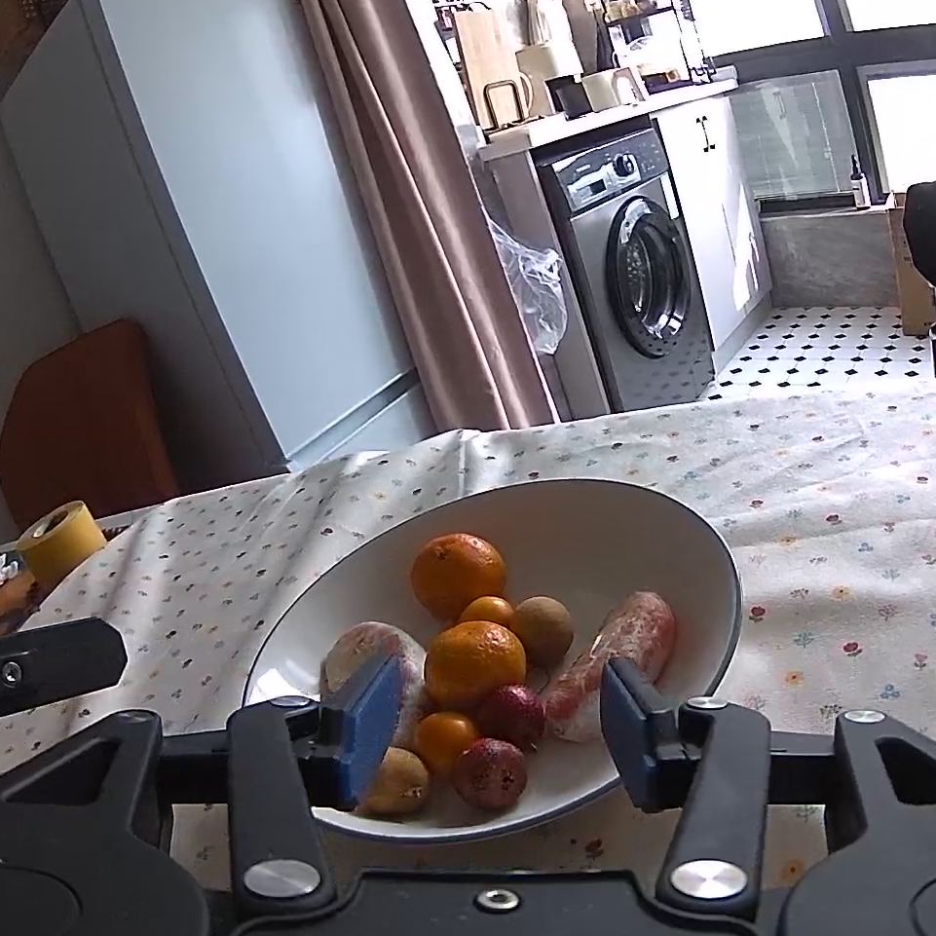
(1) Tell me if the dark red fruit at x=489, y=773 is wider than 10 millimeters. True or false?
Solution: True.
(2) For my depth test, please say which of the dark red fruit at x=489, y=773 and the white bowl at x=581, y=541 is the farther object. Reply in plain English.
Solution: The white bowl is the more distant one.
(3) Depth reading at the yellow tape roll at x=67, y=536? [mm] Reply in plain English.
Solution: Maybe 554 millimeters.
